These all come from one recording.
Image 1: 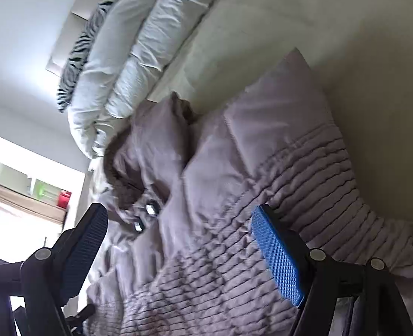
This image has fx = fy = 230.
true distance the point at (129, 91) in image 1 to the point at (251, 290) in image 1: 27.7 in
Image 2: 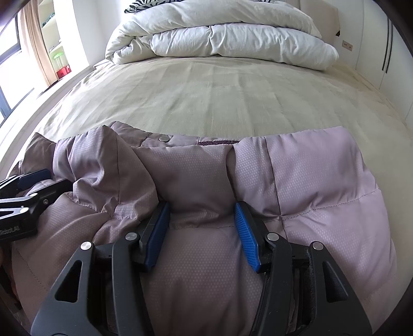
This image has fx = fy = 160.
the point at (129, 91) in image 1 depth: 26.9 in
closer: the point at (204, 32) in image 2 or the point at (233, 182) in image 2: the point at (233, 182) in image 2
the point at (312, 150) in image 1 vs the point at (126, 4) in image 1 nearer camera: the point at (312, 150) in image 1
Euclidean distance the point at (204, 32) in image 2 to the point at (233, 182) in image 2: 21.5 in
